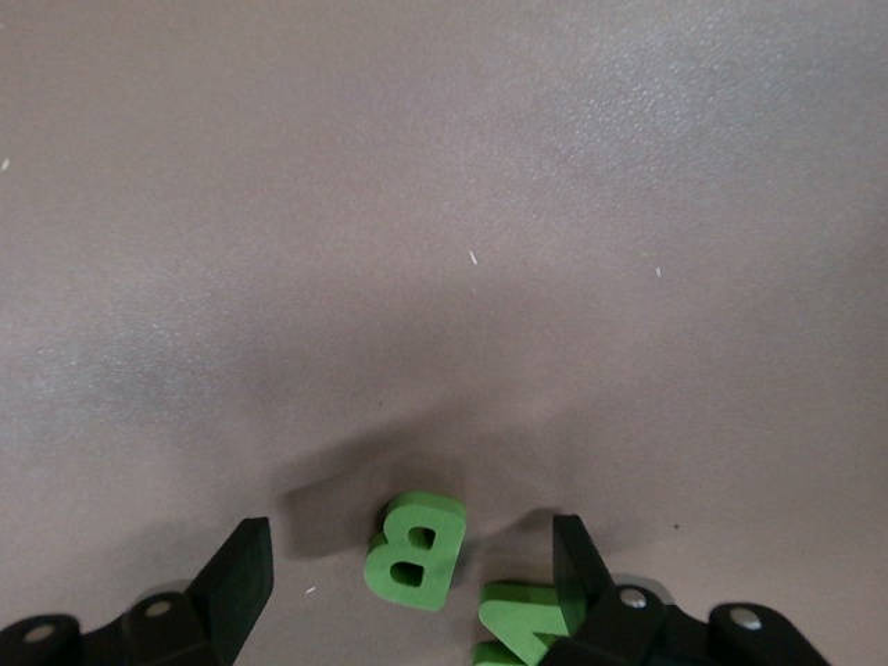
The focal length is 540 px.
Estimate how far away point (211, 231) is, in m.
0.15
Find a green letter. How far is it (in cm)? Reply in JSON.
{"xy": [411, 558], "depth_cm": 15.3}
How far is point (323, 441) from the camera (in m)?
0.15
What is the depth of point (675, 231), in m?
0.14
